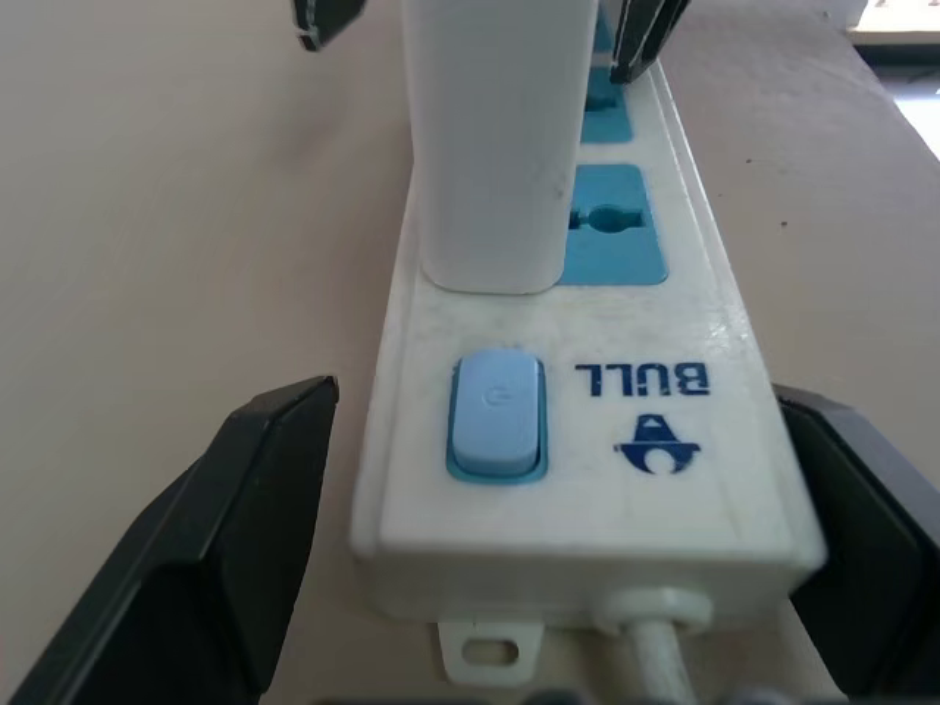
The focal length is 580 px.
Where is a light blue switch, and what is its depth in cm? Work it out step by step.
Pixel: (494, 432)
Edges: (453, 414), (539, 414)
Size in pixels = 539 − 453 = 86 px
True size ≈ 1.1 cm
Depth = focal length × true size ÷ size in pixels = 580 × 1.1 ÷ 86 = 7.4 cm
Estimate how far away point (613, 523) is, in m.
0.07
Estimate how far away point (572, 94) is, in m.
0.07
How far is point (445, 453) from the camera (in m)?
0.07
